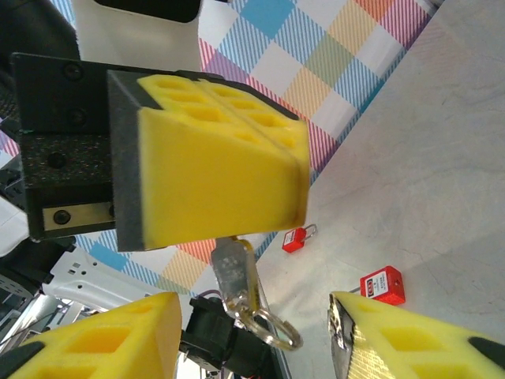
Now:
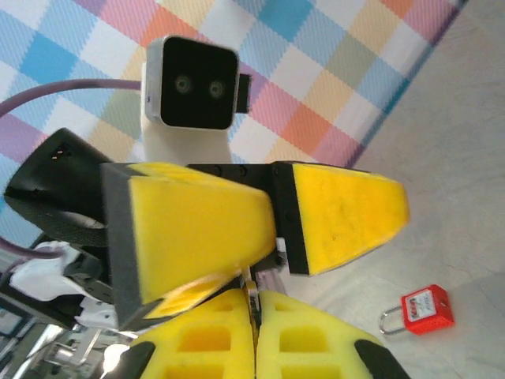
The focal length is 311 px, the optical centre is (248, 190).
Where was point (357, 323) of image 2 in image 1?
[322, 305]
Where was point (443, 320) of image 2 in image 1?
[395, 297]
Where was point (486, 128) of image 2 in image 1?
[445, 125]
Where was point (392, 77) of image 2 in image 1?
[367, 77]
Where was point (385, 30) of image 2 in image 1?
[362, 32]
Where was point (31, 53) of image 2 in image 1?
hidden
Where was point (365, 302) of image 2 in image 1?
[330, 286]
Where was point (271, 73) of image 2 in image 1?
[251, 68]
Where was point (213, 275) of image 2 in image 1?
moved
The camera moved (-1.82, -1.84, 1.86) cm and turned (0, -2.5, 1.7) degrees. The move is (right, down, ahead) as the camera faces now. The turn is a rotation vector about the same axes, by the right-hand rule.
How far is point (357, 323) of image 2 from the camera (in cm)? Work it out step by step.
Same point in image 1: (322, 305)
Lens distortion: small
With the camera's turn undone = (322, 305) rotated by (0, 2.5, -1.7) degrees = (340, 304)
Disparity in y = 304 − 323 = -19 px
Pixels from centre = 304 − 190 = 114 px
Depth = (focal length × move down − pixels from centre × move ahead) / disparity = (311 × (-1.84) − 114 × 1.86) / (-19) = (-572.24 − 212.04) / (-19) = -784.28 / (-19) = 41.3 cm
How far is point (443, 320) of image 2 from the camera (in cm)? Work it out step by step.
Same point in image 1: (395, 297)
Lens distortion: small
With the camera's turn undone = (395, 297) rotated by (0, 2.5, -1.7) degrees = (415, 295)
Disparity in x = 415 − 443 = -28 px
Pixels from centre = 415 − 248 = 167 px
Depth = (focal length × move right − pixels from centre × move ahead) / disparity = (311 × (-1.82) − 167 × 1.86) / (-28) = (-566.02 − 310.62) / (-28) = -876.64 / (-28) = 31.3 cm
